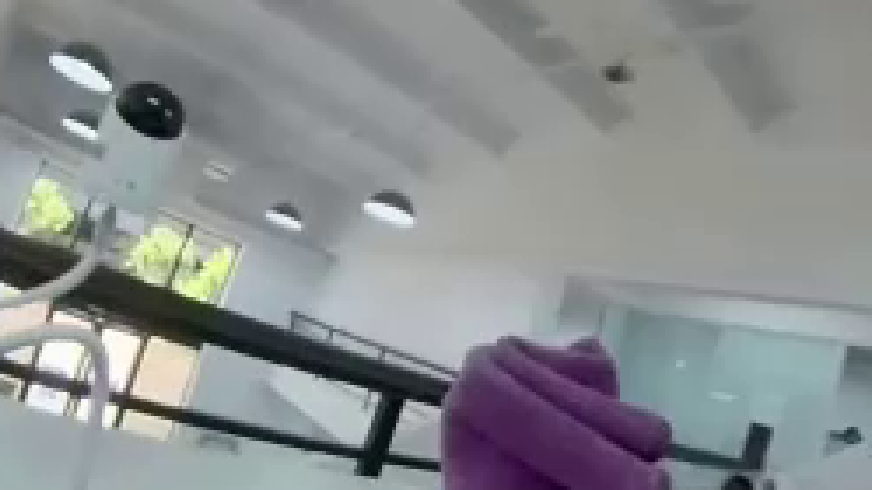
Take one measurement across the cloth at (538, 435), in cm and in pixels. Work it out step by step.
Real span ≈ 7.9 cm
Endpoints: (441, 431), (669, 441)
Span in the image = √((669 − 441)² + (441 − 431)²) = 228 px
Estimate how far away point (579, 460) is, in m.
0.16
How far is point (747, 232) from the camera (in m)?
4.16
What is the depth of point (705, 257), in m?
4.41
